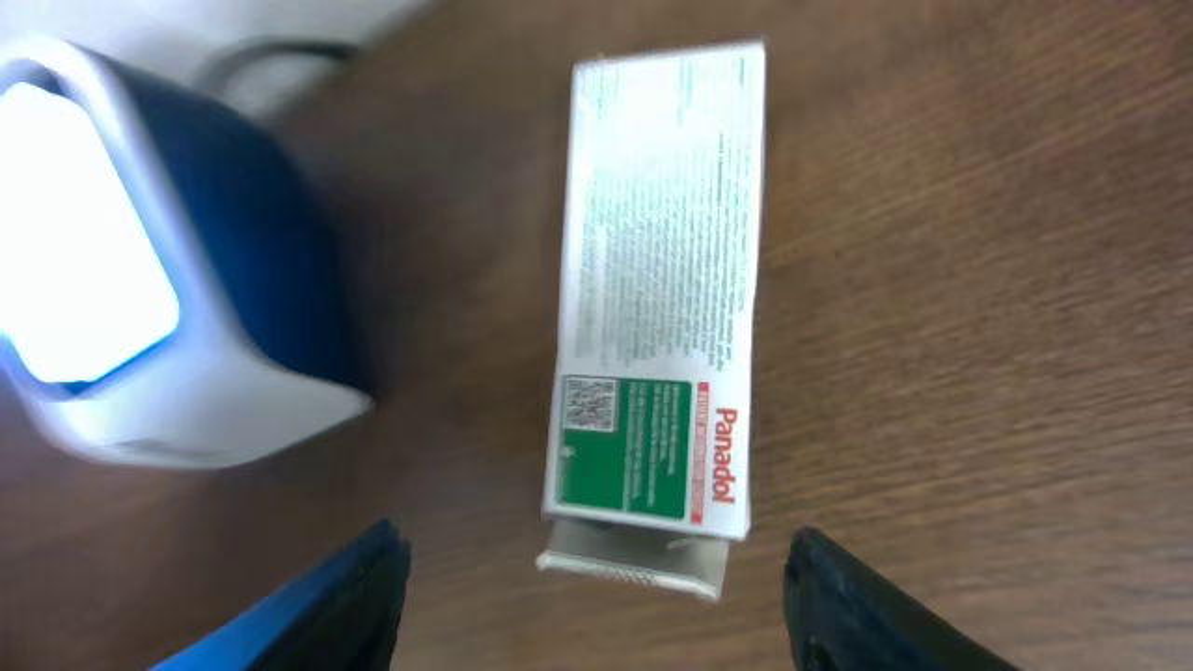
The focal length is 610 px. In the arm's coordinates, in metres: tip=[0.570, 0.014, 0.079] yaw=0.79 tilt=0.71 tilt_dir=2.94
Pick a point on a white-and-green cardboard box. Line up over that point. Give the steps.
White-and-green cardboard box: at (647, 444)
Where the gripper would land: (716, 500)
Error right in the picture ≈ -0.019 m
Error up in the picture ≈ 0.015 m
Picture right, in the arm's axes = (cos(yaw), sin(yaw)) = (cos(0.79), sin(0.79)) = (0.704, 0.710)
Picture up, in the arm's axes = (-sin(yaw), cos(yaw)) = (-0.710, 0.704)
Move = error right × picture right + error up × picture up = -0.019 × (0.704, 0.710) + 0.015 × (-0.710, 0.704) = (-0.024, -0.003) m
New position = tip + move = (0.570, 0.014) + (-0.024, -0.003) = (0.546, 0.011) m
Length of the move = √((-0.024)² + (-0.003)²) = 0.024 m
Lined up before moving (within 0.02 m)? 0.024 ≥ 0.02, so no
